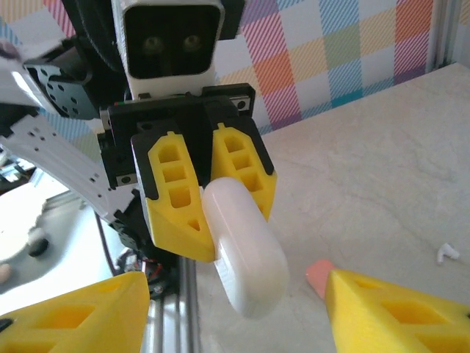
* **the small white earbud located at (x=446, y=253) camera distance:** 0.394 m.
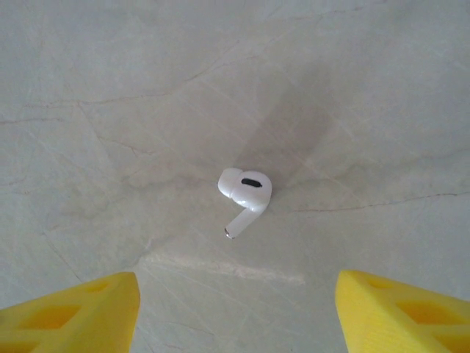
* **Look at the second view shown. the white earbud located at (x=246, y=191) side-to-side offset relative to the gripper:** Right: 0.004 m.
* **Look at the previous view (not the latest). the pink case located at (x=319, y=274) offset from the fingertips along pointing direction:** 0.249 m.
